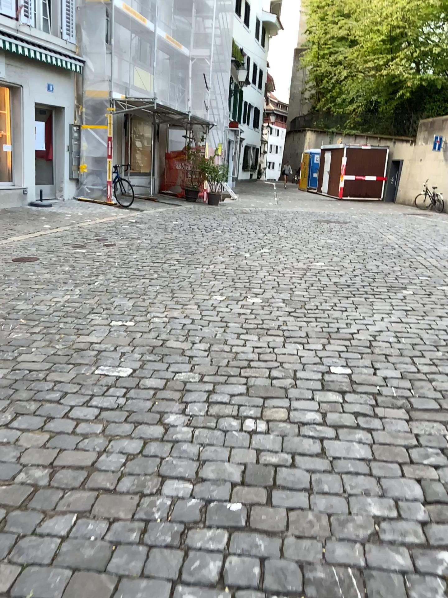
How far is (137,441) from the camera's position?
2311 mm

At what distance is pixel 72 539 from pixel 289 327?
2491mm

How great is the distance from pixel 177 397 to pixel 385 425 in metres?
1.10

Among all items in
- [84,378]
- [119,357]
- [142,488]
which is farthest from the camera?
[119,357]

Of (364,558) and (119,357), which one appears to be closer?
(364,558)

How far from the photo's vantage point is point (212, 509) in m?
1.87

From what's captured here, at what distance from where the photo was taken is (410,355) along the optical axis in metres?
3.37

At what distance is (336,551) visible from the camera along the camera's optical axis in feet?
5.53

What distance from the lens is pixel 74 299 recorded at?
4484mm

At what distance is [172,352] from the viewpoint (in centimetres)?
335

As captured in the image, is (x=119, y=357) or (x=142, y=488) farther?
(x=119, y=357)

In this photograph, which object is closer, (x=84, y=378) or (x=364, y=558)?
(x=364, y=558)

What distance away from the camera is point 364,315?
420 cm

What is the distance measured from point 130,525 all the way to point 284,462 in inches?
28.4

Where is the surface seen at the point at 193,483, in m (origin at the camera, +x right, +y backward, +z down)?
(-0.13, -2.02, 0.76)

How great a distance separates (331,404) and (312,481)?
27.7 inches

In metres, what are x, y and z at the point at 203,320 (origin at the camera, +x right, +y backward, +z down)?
(-0.18, -4.01, 0.18)

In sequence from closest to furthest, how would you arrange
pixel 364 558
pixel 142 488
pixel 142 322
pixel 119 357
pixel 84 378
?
pixel 364 558 < pixel 142 488 < pixel 84 378 < pixel 119 357 < pixel 142 322

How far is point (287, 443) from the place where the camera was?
2.31 metres

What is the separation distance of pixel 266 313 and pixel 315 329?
524 mm

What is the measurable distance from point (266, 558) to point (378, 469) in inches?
28.6

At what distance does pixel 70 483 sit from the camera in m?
2.01

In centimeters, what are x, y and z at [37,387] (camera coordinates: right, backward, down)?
(-107, -281, 51)
